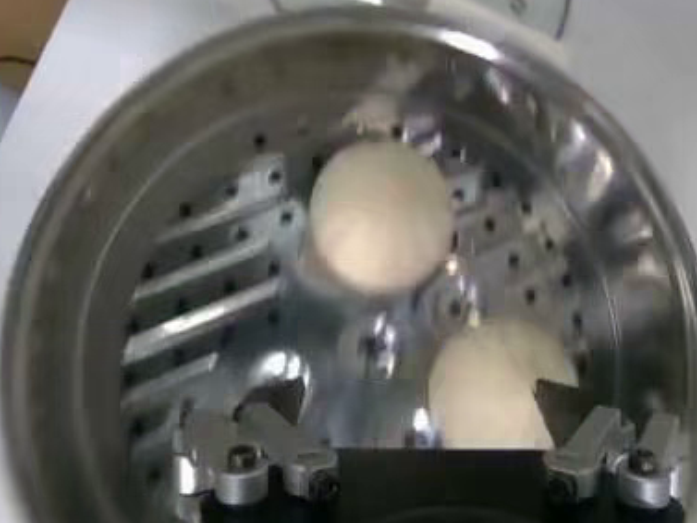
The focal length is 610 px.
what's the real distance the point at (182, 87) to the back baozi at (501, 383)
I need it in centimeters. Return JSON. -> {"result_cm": 19.5}
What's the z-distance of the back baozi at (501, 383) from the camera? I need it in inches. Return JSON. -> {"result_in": 10.9}
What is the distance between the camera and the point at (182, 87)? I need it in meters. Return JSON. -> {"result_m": 0.268}
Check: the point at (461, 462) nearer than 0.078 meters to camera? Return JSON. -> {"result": false}
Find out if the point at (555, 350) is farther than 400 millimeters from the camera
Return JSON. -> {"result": false}
